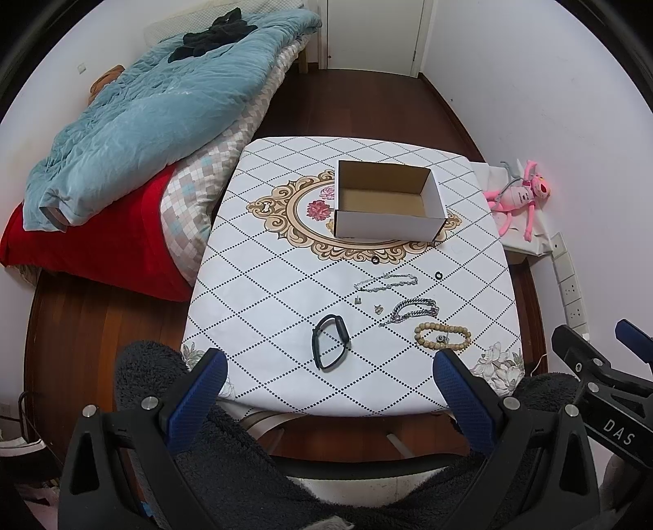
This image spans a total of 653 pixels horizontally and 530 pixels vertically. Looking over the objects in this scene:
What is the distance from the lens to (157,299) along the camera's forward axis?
2.669 ft

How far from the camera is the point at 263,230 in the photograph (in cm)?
42.1

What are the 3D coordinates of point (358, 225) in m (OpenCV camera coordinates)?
(0.046, -0.080, 0.382)

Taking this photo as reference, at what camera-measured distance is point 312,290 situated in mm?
377

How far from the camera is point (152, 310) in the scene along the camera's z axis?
0.796m

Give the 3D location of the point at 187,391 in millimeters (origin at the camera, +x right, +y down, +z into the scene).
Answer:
(-50, 41, 73)

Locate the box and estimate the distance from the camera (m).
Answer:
(388, 222), 0.370 m

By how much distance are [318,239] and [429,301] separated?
0.678ft

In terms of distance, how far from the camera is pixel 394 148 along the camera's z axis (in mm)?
523

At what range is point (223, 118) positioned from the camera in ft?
1.585

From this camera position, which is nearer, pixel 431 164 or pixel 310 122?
pixel 431 164

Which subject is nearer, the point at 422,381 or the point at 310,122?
the point at 422,381

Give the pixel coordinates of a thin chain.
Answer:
(388, 281)

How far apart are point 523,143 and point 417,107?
37.69 inches

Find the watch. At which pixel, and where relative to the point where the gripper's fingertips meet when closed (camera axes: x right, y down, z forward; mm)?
(330,340), offset (3, 55, 215)

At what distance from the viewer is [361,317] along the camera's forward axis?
36.0cm

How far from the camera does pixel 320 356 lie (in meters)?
0.336

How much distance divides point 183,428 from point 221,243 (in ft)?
1.271

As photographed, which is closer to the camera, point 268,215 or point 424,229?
point 424,229

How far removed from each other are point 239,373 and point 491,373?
39.0 centimetres

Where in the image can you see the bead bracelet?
[442,337]

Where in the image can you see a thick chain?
(414, 310)
